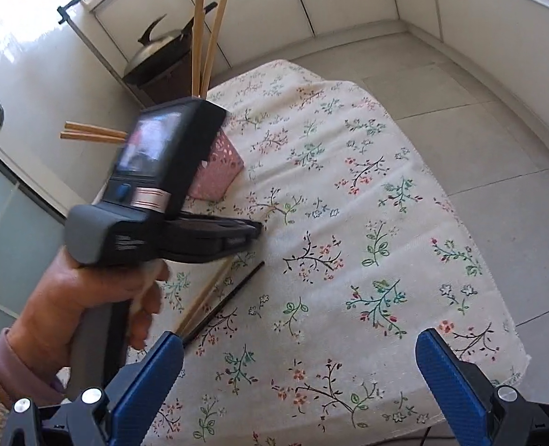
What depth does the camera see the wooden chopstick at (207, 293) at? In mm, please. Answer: 283 mm
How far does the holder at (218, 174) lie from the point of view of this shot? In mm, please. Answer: 350 mm
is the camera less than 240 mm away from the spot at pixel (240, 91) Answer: no
